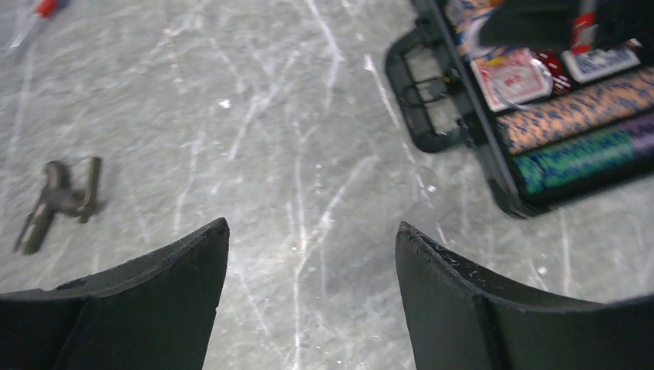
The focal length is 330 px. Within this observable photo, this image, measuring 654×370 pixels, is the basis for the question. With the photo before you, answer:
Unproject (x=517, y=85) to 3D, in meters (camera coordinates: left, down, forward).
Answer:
(-0.203, -0.107, 0.350)

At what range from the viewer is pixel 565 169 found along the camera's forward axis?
1.044 feet

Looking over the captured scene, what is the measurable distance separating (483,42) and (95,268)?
44.9 centimetres

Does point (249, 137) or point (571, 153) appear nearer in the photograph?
point (571, 153)

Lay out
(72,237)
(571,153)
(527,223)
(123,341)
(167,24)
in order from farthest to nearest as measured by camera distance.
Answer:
(167,24)
(72,237)
(527,223)
(571,153)
(123,341)

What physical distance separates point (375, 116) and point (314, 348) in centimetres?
26.4

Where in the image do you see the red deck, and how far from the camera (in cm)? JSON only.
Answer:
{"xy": [513, 77], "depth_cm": 35.2}

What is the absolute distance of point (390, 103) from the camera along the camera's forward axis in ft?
1.27

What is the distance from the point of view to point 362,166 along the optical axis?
37.6cm

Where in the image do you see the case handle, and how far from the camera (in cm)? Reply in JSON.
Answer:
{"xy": [420, 96], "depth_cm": 36.6}

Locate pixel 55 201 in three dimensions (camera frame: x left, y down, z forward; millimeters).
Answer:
(298, 16, 362)

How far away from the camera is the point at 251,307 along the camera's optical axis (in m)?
0.36

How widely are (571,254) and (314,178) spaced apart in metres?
0.29

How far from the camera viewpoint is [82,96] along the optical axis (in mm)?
409

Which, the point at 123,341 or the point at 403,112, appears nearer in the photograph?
the point at 123,341

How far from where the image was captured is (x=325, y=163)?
0.38m

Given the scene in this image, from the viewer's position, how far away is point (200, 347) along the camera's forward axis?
0.375ft

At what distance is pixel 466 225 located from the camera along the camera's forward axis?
1.181 feet

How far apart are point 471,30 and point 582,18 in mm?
74
